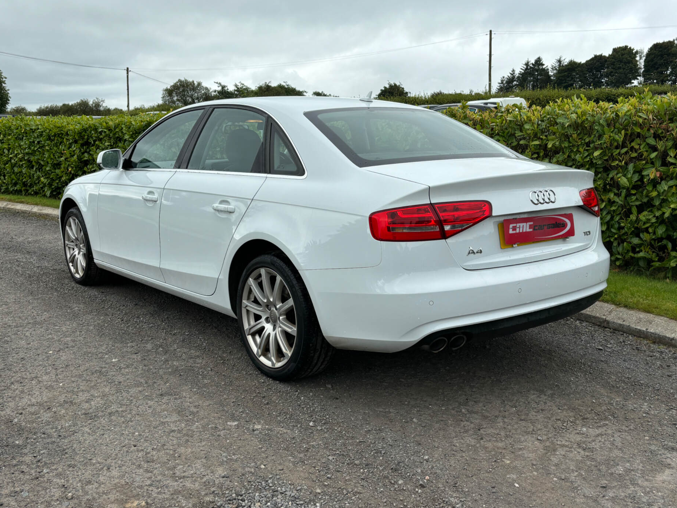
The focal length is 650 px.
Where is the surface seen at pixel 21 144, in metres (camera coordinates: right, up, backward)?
(-6.42, 2.22, -13.14)

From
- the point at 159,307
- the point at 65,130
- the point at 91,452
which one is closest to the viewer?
the point at 91,452

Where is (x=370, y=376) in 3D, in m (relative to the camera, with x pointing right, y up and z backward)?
(0.20, -0.75, -3.98)

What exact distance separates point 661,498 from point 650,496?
0.04 m

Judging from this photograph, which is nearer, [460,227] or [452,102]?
[460,227]

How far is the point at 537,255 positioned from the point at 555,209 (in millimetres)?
301

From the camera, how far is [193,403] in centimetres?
361

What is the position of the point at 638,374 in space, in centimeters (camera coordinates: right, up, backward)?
(185, -74, -400)

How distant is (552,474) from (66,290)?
4787 millimetres

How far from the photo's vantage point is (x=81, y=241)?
6011mm

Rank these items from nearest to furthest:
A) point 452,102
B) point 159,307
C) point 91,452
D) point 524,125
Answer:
1. point 91,452
2. point 159,307
3. point 524,125
4. point 452,102

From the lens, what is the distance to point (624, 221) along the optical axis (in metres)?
6.03

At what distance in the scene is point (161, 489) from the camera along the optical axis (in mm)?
2751

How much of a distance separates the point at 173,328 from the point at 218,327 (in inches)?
13.4

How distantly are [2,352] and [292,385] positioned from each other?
2088 millimetres

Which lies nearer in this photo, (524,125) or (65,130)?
(524,125)

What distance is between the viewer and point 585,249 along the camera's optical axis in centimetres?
368

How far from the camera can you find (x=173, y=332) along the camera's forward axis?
486 centimetres

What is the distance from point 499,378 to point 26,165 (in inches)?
477

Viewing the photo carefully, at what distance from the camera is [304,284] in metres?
3.52

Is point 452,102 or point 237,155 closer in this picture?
point 237,155

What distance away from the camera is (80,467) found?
2.92m

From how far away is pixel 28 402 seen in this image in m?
3.60
